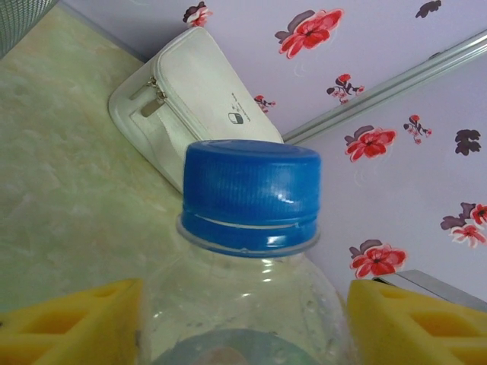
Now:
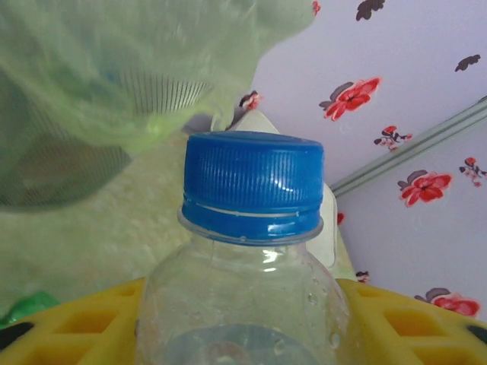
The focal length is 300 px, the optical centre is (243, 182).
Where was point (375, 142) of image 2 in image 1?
[328, 91]
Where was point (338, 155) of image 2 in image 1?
[290, 102]
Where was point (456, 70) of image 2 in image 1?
[417, 16]
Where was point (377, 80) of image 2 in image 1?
[339, 13]
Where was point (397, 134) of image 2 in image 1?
[350, 85]
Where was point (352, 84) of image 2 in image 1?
[313, 13]
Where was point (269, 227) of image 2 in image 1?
moved
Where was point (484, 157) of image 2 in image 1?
[427, 115]
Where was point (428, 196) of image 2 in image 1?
[372, 152]
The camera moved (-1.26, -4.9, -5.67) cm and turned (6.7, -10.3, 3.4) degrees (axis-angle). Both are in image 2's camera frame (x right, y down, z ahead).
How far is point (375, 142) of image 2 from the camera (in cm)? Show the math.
Same point in image 1: (328, 91)
Lens distortion: small
Corrected for the turn = (328, 91) rotated by (-6.7, 10.3, -3.4) degrees = (382, 117)
Parallax in y = 117 - 142 = -25 px
Pixels from centre = 117 - 182 = -65 px
Depth = (focal length * move down - pixels from centre * move ahead) / parallax = (300 * (-4.9) - (-65) * (-5.67)) / (-25) = (-1470 - 368.55) / (-25) = -1838.55 / (-25) = 73.5 cm
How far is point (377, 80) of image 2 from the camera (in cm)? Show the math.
Same point in image 1: (339, 13)
Lens distortion: small
Corrected for the turn = (339, 13) rotated by (-6.7, 10.3, -3.4) degrees = (385, 39)
Parallax in y = 39 - 80 = -41 px
Pixels from centre = 39 - 182 = -143 px
Depth = (focal length * move down - pixels from centre * move ahead) / parallax = (300 * (-4.9) - (-143) * (-5.67)) / (-41) = (-1470 - 810.81) / (-41) = -2280.81 / (-41) = 55.6 cm
